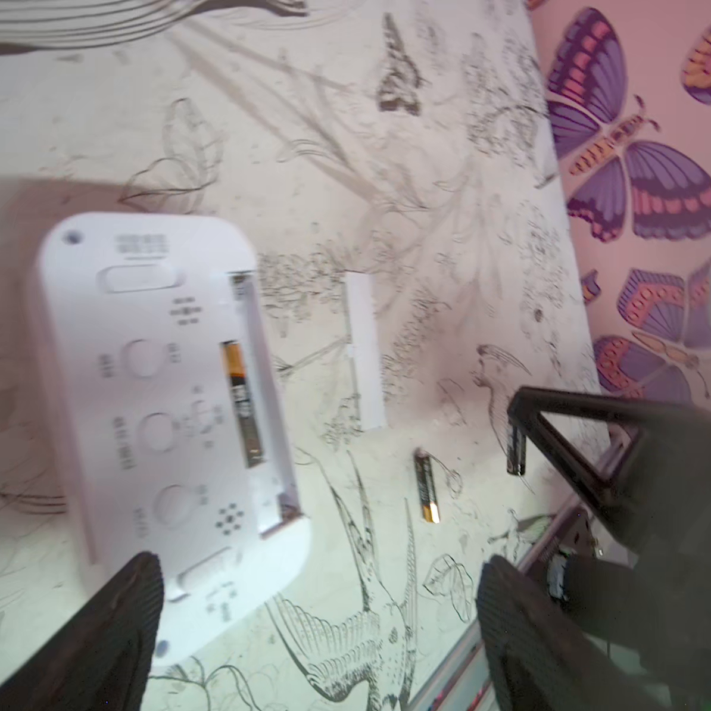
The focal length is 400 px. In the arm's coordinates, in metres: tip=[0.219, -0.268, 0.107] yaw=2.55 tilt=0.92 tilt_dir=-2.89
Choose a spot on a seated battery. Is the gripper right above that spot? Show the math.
Seated battery: pixel (245, 408)
Spot straight below the gripper: (217, 533)
Offset right in the image ≈ 0.008 m
Offset up in the image ≈ 0.039 m
Image right, in the arm's axes = (cos(yaw), sin(yaw)) = (cos(2.55), sin(2.55)) = (-0.830, 0.558)
Image up, in the arm's axes = (-sin(yaw), cos(yaw)) = (-0.558, -0.830)
Move = offset right · image right + offset up · image up = 0.008 · (-0.830, 0.558) + 0.039 · (-0.558, -0.830) = (-0.028, -0.028) m
Goal = tip + move = (0.219, -0.268) + (-0.028, -0.028) = (0.191, -0.296) m
Distance to move = √((-0.028)² + (-0.028)²) = 0.040 m
Lined up (within 0.02 m)? 0.040 ≥ 0.02, so no
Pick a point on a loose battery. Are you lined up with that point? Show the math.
Loose battery: pixel (426, 486)
Spot straight below the gripper: (217, 533)
Offset right in the image ≈ 0.180 m
Offset up in the image ≈ -0.007 m (as if seen from straight overhead; perspective puts the point's pixel above the landing spot)
Image right, in the arm's axes = (cos(yaw), sin(yaw)) = (cos(2.55), sin(2.55)) = (-0.830, 0.558)
Image up, in the arm's axes = (-sin(yaw), cos(yaw)) = (-0.558, -0.830)
Move = offset right · image right + offset up · image up = 0.180 · (-0.830, 0.558) + (-0.007) · (-0.558, -0.830) = (-0.145, 0.106) m
Goal = tip + move = (0.219, -0.268) + (-0.145, 0.106) = (0.074, -0.162) m
Distance to move = √((-0.145)² + 0.106²) = 0.180 m
Lined up (within 0.02 m)? 0.180 ≥ 0.02, so no
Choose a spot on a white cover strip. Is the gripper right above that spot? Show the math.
White cover strip: pixel (365, 353)
Spot straight below the gripper: (217, 533)
Offset right in the image ≈ 0.120 m
Offset up in the image ≈ 0.076 m
Image right, in the arm's axes = (cos(yaw), sin(yaw)) = (cos(2.55), sin(2.55)) = (-0.830, 0.558)
Image up, in the arm's axes = (-sin(yaw), cos(yaw)) = (-0.558, -0.830)
Move = offset right · image right + offset up · image up = 0.120 · (-0.830, 0.558) + 0.076 · (-0.558, -0.830) = (-0.142, 0.004) m
Goal = tip + move = (0.219, -0.268) + (-0.142, 0.004) = (0.077, -0.264) m
Distance to move = √((-0.142)² + 0.004²) = 0.142 m
Lined up (within 0.02 m)? 0.142 ≥ 0.02, so no
